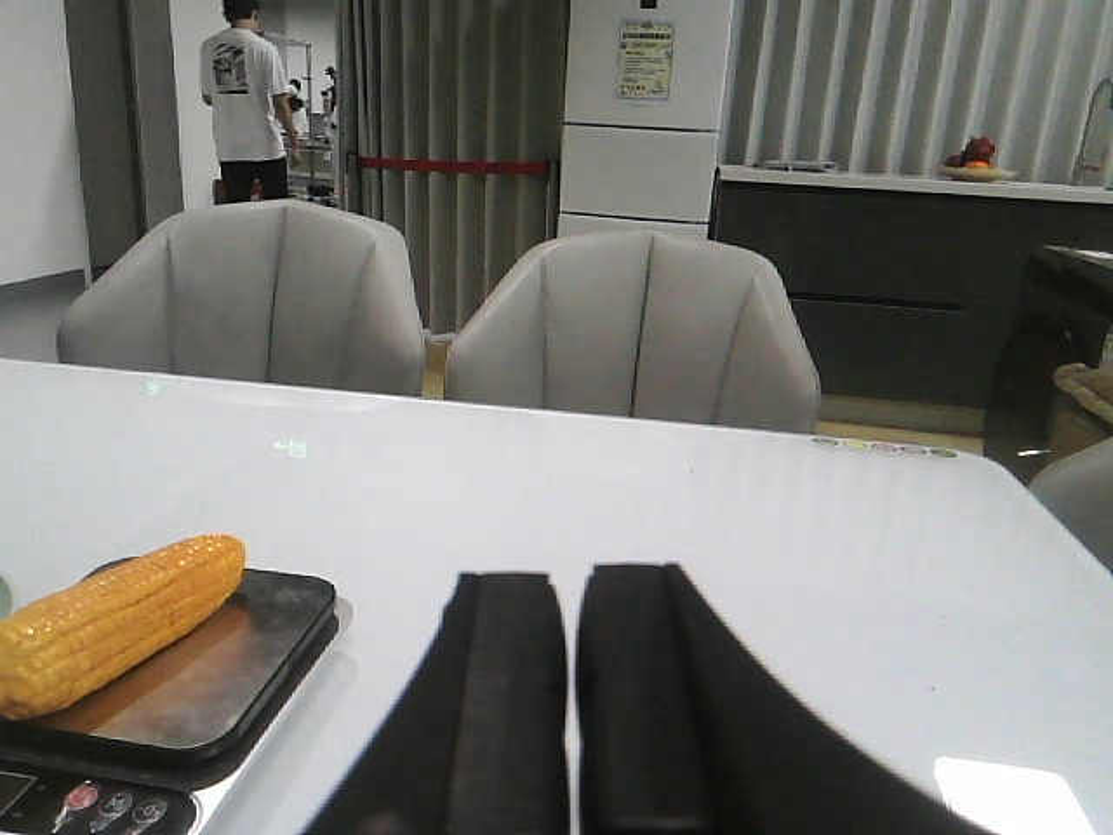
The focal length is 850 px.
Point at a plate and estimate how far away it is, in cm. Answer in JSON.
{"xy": [976, 173], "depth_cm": 313.8}
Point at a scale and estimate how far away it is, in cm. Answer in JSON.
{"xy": [113, 764], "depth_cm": 35.0}
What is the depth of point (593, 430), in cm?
85.5
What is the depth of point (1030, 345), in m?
1.929
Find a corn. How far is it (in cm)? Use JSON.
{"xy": [75, 639], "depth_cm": 35.5}
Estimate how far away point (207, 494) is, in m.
0.662
